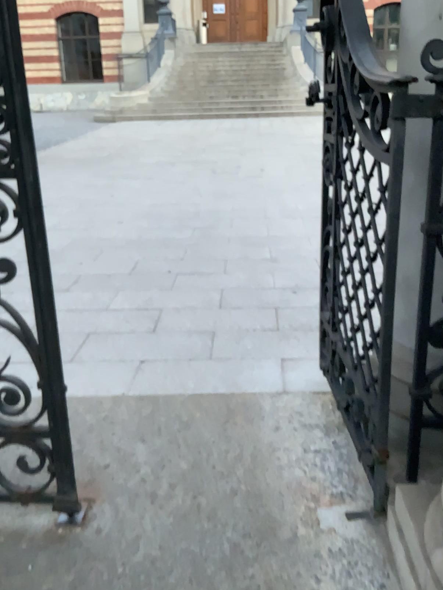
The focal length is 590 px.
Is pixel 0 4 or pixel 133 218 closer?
pixel 0 4

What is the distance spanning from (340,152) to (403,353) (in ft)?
2.09

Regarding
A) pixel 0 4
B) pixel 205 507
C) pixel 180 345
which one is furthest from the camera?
pixel 180 345

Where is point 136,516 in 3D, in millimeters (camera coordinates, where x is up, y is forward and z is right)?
(-588, 1606, -226)

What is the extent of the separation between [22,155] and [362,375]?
997mm

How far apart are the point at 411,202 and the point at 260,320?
4.62 feet

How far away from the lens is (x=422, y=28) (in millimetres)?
1460

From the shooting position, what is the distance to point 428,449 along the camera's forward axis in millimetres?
1631

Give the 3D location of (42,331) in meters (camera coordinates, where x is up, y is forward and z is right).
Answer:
(-0.08, 1.38, -0.41)

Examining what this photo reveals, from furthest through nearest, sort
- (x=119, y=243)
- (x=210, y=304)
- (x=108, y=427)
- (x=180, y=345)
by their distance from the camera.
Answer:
1. (x=119, y=243)
2. (x=210, y=304)
3. (x=180, y=345)
4. (x=108, y=427)

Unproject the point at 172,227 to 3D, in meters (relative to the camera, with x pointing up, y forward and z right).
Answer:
(0.54, 4.65, -0.39)

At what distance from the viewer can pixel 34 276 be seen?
137cm

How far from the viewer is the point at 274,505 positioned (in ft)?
5.32

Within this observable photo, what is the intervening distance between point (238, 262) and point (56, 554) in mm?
2495

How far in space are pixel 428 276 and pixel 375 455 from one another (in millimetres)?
501

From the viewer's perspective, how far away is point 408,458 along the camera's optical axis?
1.56 m

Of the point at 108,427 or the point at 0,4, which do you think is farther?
the point at 108,427

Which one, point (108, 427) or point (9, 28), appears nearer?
point (9, 28)

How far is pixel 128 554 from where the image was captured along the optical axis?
1.48 metres

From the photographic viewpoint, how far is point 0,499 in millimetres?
1637

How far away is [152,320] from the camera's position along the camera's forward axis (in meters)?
2.93

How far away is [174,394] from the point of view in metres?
2.22

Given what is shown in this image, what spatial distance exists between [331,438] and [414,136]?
971mm
